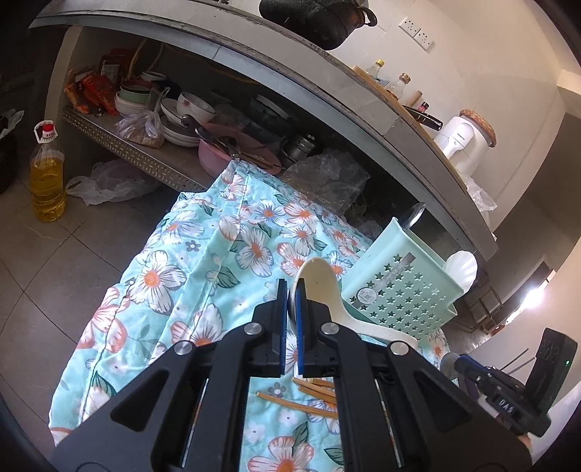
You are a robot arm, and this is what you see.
Tell me the distance from the viewpoint to the point at 187,249. Use metres. Tell me briefly.
Around 0.220 metres.

Tell me the distance from the viewpoint to the point at 167,59. Use metres. Tell me briefly.
Around 0.678 metres.

Tell me the distance from the viewpoint to the point at 434,281. Use metres. Tell me briefly.
Around 0.230 metres.

Tell me the distance from the viewpoint to the point at 317,346. Use metres. Tell me briefly.
Around 0.073 metres.

